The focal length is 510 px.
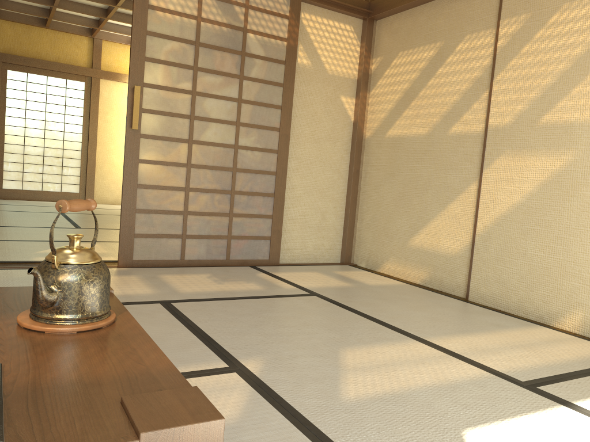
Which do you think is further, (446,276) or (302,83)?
(302,83)

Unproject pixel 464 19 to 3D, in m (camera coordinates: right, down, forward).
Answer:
(1.24, -1.47, 3.74)

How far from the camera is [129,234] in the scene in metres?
3.68

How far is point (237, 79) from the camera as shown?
156 inches

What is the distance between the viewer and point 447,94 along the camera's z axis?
386 centimetres

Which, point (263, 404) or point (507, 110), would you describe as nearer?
point (263, 404)

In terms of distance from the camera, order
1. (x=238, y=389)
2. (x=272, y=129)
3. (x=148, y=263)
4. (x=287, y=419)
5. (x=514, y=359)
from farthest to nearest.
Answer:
(x=272, y=129), (x=148, y=263), (x=514, y=359), (x=238, y=389), (x=287, y=419)

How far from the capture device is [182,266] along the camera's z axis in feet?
12.8

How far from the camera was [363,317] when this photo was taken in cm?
284

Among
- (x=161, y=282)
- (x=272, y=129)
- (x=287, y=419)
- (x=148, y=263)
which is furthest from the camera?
(x=272, y=129)

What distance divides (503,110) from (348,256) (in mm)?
1940

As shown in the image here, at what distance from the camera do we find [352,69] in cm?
462

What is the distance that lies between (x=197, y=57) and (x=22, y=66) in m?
6.12

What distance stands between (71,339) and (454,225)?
3.13 m

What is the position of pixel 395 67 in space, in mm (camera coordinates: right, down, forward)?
(861, -1315, 4374)

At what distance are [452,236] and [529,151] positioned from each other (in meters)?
0.84

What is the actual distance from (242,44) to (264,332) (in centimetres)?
246

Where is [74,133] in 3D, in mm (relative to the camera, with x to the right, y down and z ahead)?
(-3861, -1529, 8951)

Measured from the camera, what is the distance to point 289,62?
13.7 feet

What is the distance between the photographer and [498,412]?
173 centimetres

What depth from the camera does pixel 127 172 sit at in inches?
143

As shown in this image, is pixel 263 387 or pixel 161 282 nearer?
pixel 263 387

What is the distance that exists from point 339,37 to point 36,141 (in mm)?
6334
